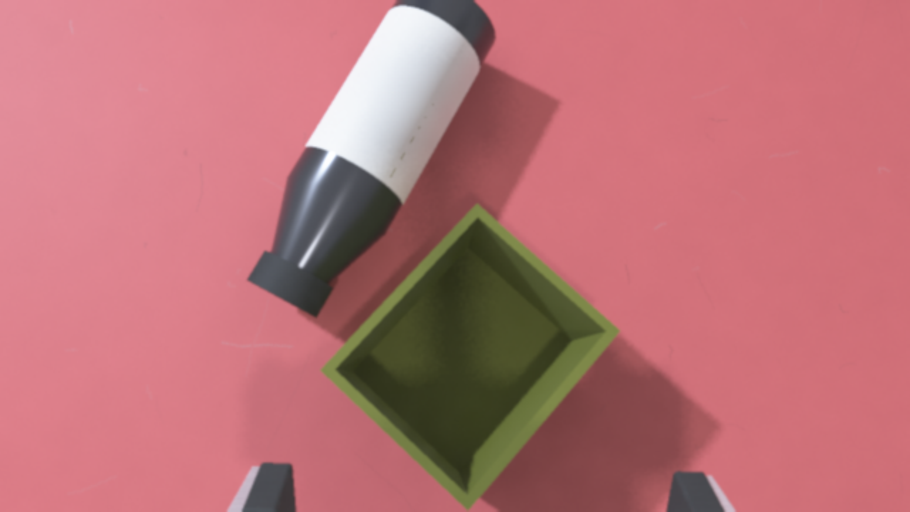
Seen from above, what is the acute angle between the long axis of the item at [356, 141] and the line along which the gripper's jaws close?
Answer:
63 deg
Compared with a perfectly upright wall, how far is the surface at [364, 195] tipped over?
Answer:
58 deg
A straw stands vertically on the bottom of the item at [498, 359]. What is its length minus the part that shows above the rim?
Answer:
5.1 centimeters
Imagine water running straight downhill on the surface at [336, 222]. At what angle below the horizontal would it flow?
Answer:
29 deg
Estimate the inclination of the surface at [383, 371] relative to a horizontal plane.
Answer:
0 deg
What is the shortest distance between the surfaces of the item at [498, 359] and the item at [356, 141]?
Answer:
1.9 centimeters
